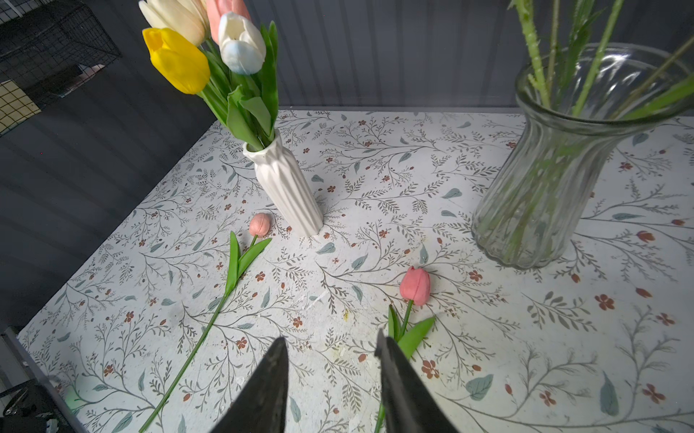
Is the white vase on the gripper's line, within 44 millimetres?
Answer: No
Is it a move to the right to line the TCP up with the pink tulip seen at (415, 286)?
Answer: Yes
How far does the arm still need to advance before the fingertips are even with the pink tulip seen at (415, 286) in millimetres?
Answer: 172 millimetres
Given the gripper's current pointing direction, how far ahead of the fingertips is the white vase in millimetres?
Answer: 248 millimetres
